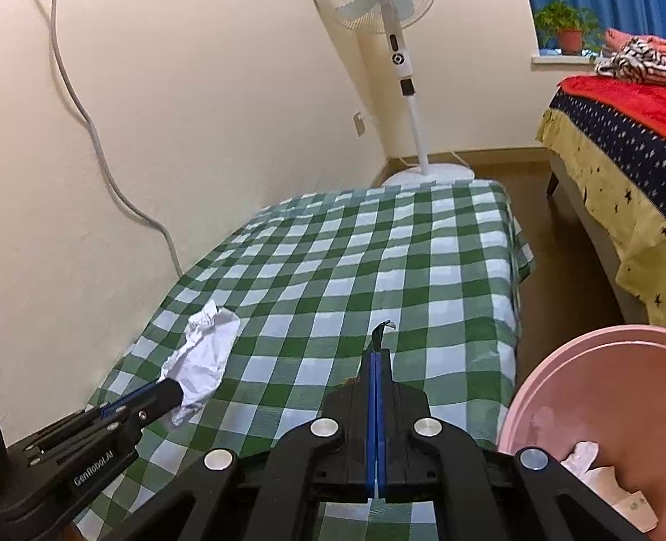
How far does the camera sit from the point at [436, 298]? 31.8 cm
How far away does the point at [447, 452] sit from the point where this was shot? 6.6 cm
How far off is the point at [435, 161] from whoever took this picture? 147.0 cm
